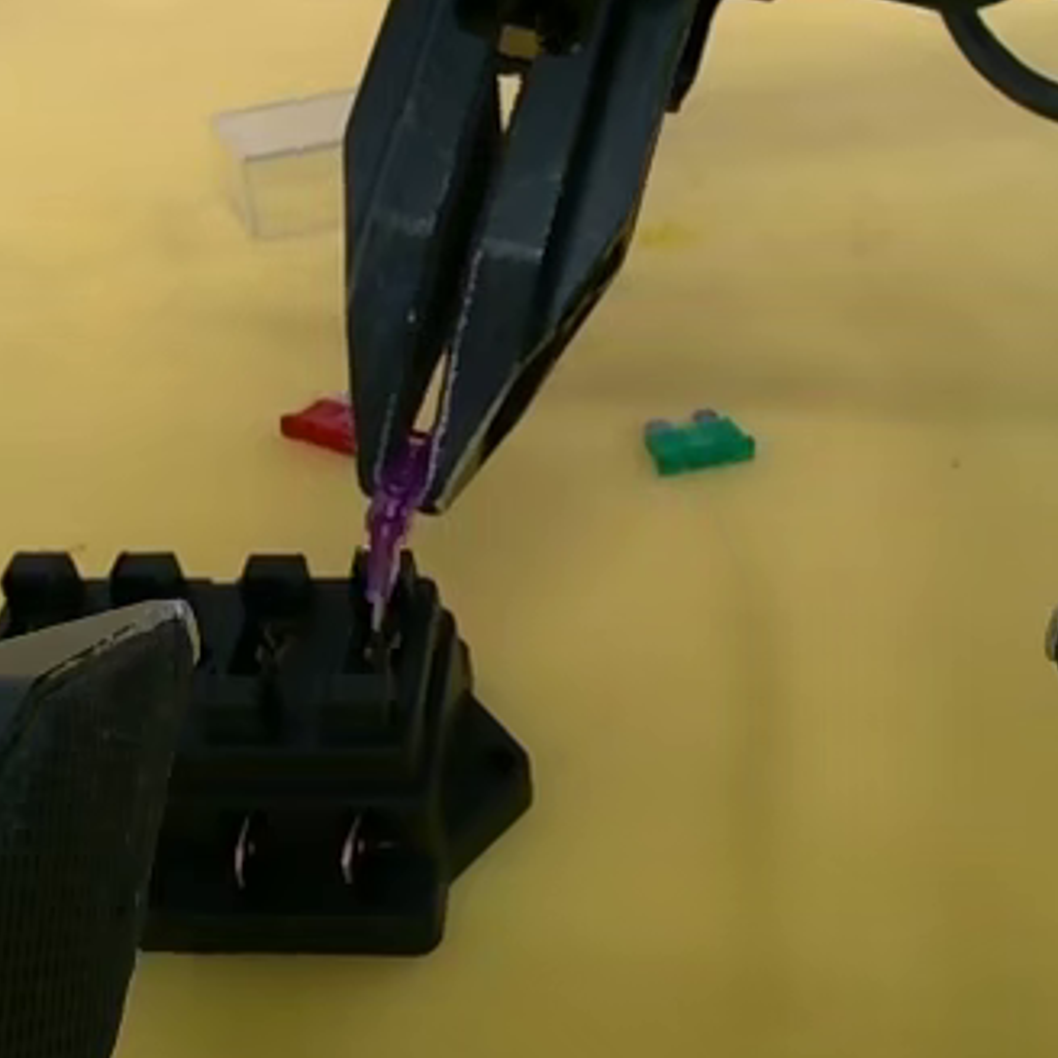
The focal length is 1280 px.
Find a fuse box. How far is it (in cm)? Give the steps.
Location: (262, 740)
Endpoints: (255, 950), (262, 557)
Span in the image = sqrt((262 - 255)^2 + (950 - 557)^2) = 393 px
Physical span ≈ 4.9 cm
Depth = focal length * physical span / span in the image = 1280 * 4.9 / 393 = 16.0 cm
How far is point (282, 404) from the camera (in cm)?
26.4
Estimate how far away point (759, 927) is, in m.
0.155
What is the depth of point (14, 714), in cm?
7.2
